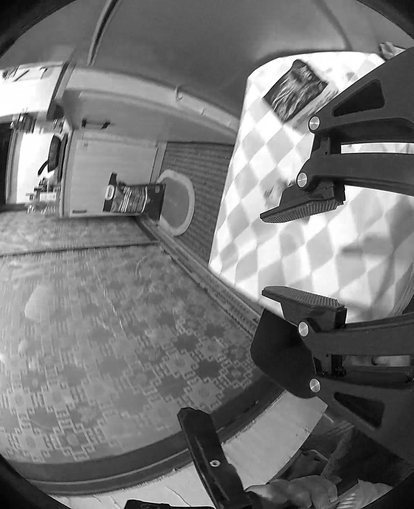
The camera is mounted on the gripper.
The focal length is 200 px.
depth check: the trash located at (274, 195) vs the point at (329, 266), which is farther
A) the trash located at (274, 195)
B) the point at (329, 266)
A)
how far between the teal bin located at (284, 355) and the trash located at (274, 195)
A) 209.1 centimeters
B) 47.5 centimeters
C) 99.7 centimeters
B)
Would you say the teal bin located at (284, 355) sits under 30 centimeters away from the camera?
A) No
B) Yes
A)
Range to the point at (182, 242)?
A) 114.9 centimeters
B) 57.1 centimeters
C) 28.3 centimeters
A)
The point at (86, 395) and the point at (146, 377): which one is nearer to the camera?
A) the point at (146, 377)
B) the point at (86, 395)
B)
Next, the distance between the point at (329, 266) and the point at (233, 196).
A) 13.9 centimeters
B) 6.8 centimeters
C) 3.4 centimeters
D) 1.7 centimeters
A)
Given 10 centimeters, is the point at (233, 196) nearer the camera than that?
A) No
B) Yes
A)
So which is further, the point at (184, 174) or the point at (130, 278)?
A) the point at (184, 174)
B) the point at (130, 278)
A)
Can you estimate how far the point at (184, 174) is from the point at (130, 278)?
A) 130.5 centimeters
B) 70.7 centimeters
B)
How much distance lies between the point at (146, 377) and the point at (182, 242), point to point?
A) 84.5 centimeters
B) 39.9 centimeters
A)
